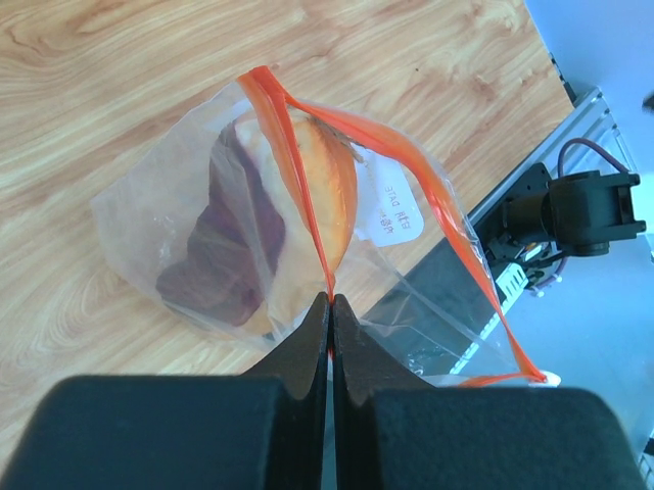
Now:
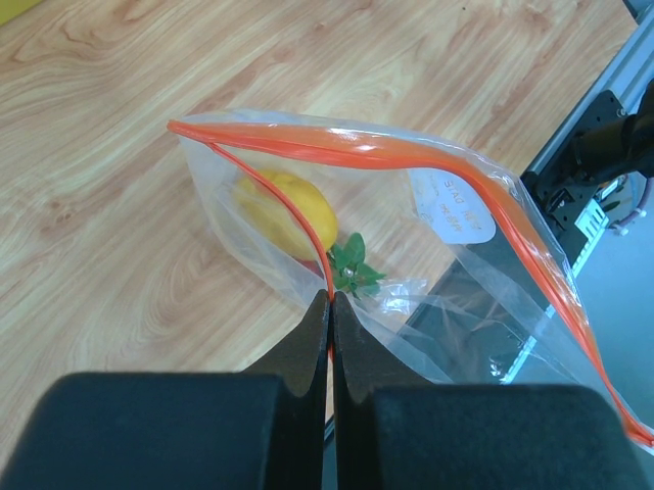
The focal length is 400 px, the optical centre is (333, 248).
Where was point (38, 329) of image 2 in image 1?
out of view
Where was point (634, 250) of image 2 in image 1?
[548, 312]
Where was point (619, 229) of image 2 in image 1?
[536, 291]
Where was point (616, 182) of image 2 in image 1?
[540, 247]
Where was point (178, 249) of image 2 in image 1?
[97, 262]
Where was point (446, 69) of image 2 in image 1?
[392, 123]
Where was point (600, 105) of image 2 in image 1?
[532, 175]
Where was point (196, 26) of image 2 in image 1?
[151, 48]
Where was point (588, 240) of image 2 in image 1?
[506, 298]
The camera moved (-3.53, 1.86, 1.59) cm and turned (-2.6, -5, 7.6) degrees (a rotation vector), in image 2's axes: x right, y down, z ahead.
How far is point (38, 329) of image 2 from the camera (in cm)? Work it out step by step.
Same point in image 1: out of view, so can't triangulate
Depth by eye ~ 28.0 cm
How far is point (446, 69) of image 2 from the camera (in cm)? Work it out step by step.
Same point in image 1: (392, 123)
Lens distortion: small
Without the rotation = (392, 123) rotated by (2.6, 5, -7.6) degrees = (410, 91)
Parallax in x = 410 - 446 = -36 px
Pixels from centre = 410 - 333 = 77 px
Depth = (focal length * move right - pixels from centre * move ahead) / parallax = (400 * (-3.53) - 77 * 1.59) / (-36) = (-1412 - 122.43) / (-36) = -1534.43 / (-36) = 42.6 cm
